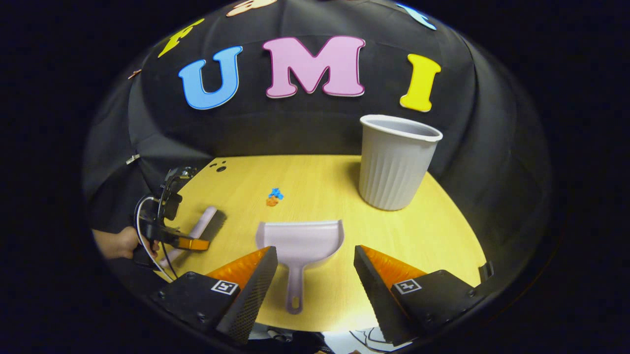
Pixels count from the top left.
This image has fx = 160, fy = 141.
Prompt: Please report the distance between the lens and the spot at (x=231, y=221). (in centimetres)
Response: 39.3

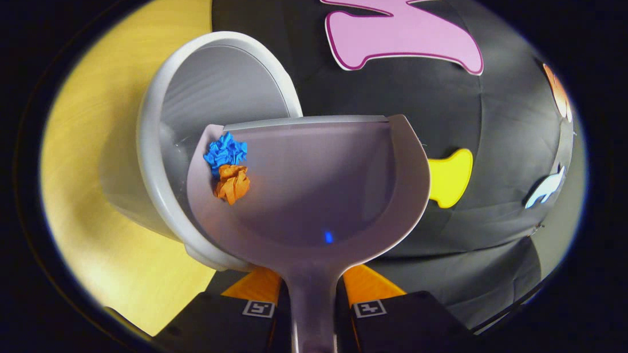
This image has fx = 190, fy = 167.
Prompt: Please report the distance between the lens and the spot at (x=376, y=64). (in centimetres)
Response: 24.2

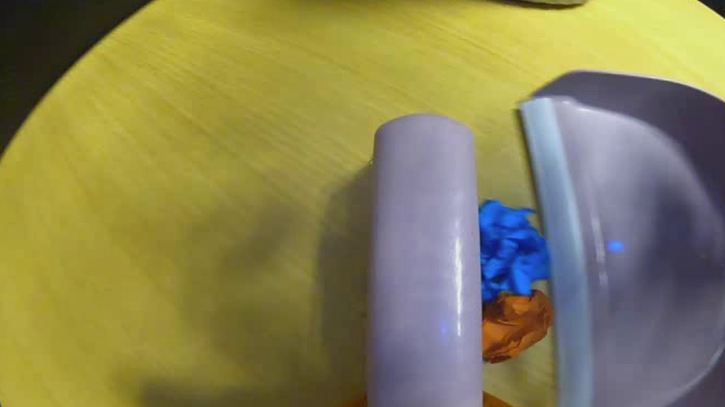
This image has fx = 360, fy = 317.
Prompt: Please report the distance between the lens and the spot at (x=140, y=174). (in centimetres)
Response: 17.7

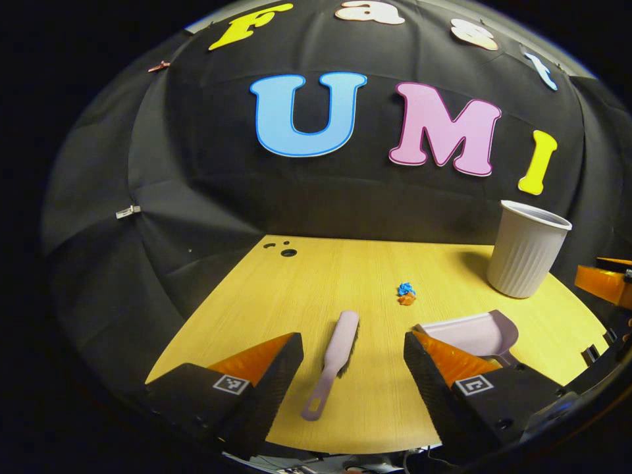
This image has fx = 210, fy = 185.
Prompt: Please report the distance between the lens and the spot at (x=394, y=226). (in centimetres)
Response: 65.5

